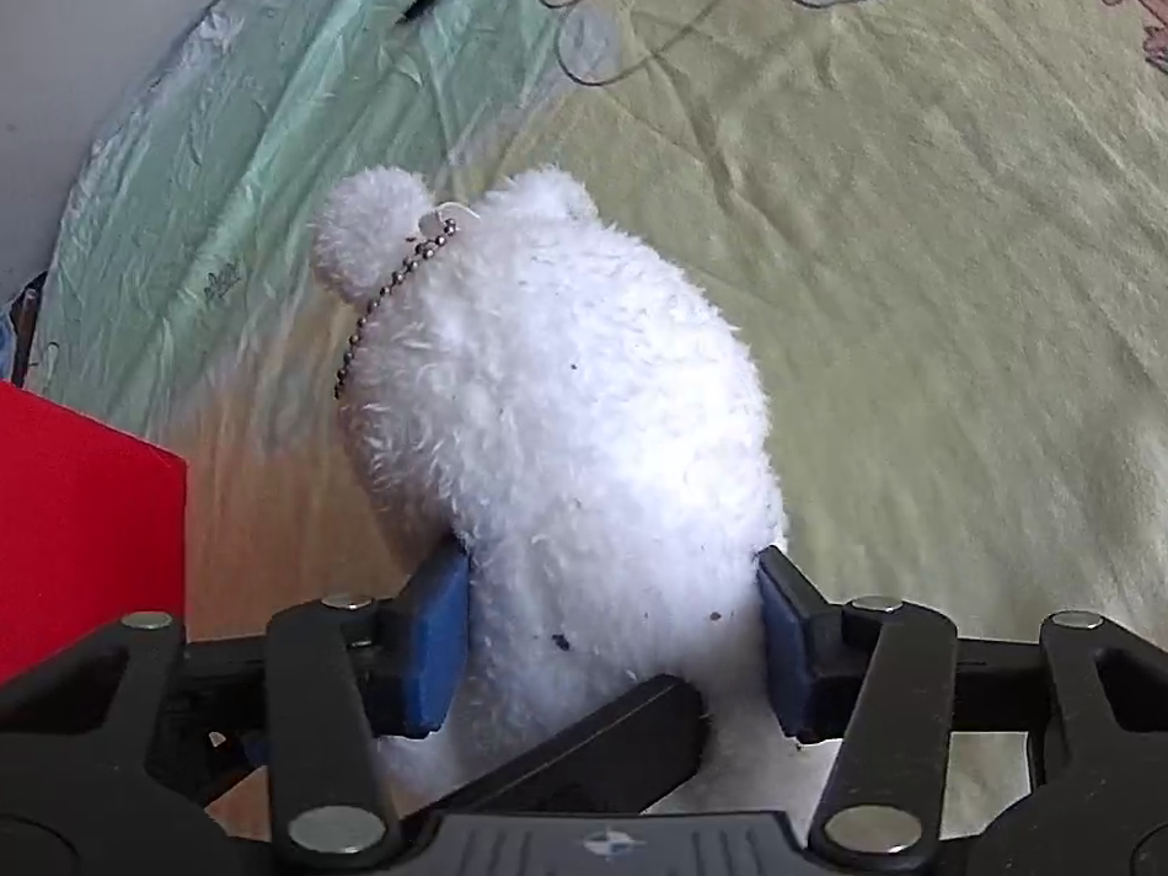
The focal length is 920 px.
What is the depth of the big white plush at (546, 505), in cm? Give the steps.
True span: about 6.0 cm
Endpoints: (388, 529), (773, 472)
Apparent span = sqrt((773 - 388)^2 + (529 - 472)^2) = 389 px
Distance = focal length * true span / apparent span = 920 * 6.0 / 389 = 14.2 cm
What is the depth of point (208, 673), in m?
0.083
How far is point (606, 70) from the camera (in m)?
0.304
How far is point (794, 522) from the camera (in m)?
0.200
